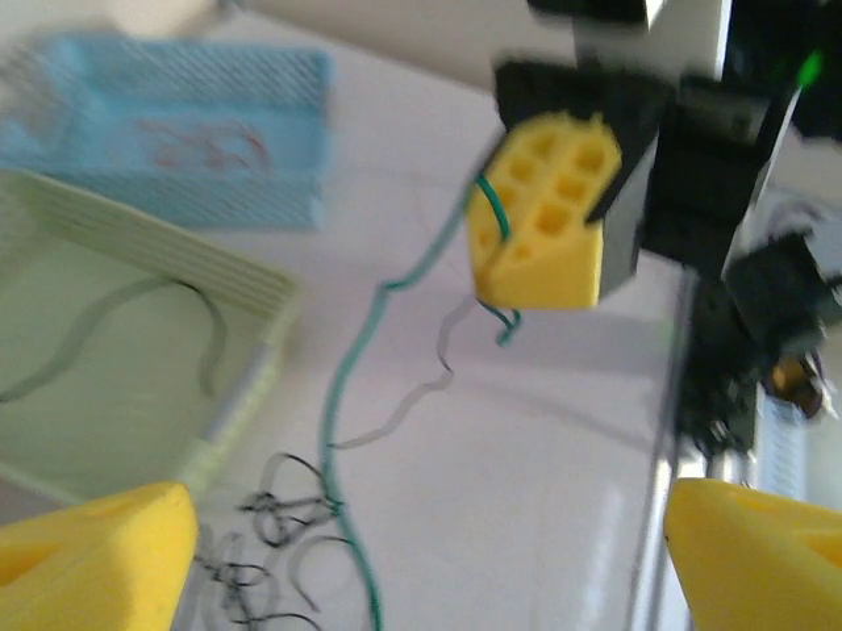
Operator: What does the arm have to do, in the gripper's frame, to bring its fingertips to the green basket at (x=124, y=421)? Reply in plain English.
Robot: Move 245 millimeters to the left, 186 millimeters down and 267 millimeters forward.
